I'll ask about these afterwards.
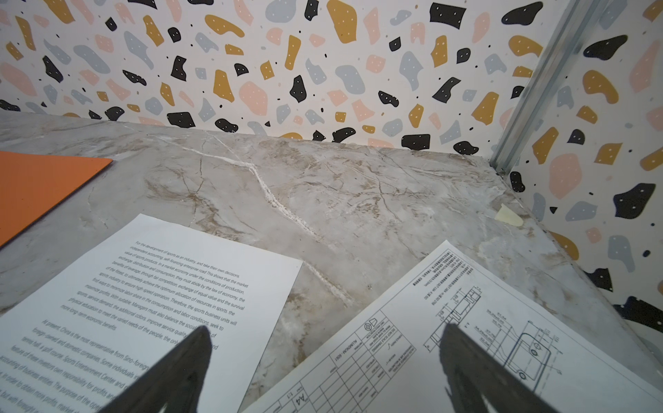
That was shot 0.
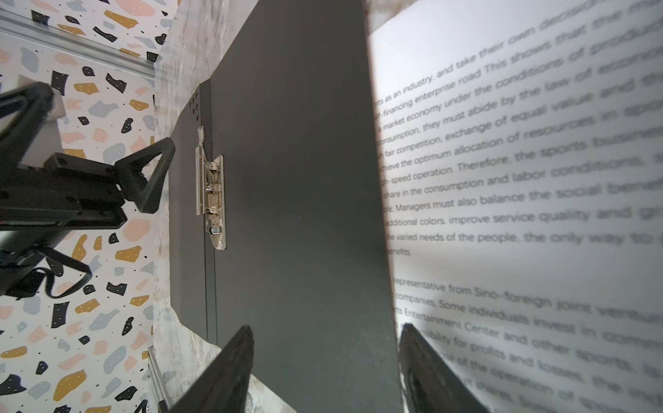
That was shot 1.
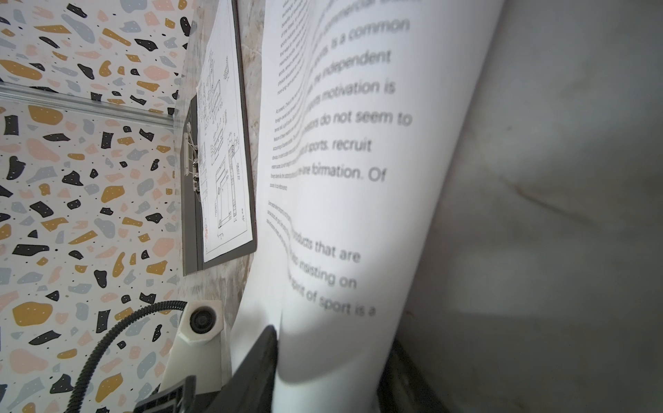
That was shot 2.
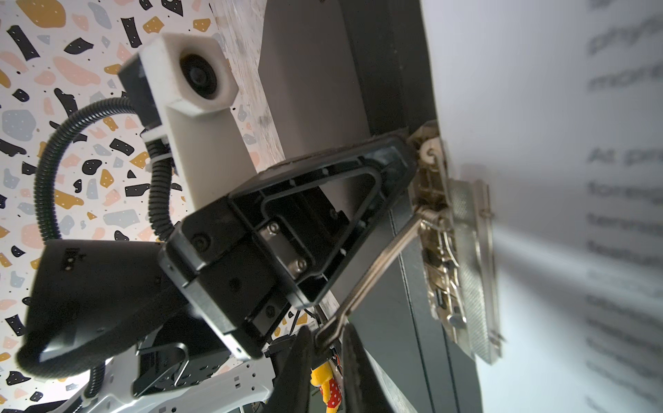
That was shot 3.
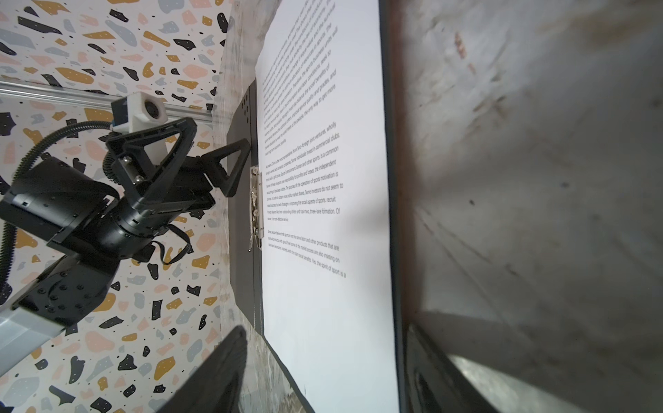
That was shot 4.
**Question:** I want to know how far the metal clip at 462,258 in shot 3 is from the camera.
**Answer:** 87 millimetres

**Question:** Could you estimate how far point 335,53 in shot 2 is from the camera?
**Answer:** 64 millimetres

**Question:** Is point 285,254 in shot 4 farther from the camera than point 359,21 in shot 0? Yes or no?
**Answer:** No

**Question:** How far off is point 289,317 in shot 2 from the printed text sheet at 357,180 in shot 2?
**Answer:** 43 millimetres

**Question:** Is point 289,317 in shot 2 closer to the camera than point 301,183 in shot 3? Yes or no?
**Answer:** Yes

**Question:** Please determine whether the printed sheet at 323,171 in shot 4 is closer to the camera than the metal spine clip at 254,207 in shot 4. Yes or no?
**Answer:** Yes

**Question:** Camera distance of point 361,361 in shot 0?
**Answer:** 175 millimetres

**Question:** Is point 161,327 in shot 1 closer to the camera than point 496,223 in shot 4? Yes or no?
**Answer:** No

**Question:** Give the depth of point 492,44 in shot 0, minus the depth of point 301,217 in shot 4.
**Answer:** 192 millimetres

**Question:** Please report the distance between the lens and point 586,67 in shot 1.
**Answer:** 67 millimetres

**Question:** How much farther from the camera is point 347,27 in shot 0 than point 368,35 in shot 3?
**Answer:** 289 millimetres

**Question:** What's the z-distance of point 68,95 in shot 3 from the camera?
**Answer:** 495 millimetres

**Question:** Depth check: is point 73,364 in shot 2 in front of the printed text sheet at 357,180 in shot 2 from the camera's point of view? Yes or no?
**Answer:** No

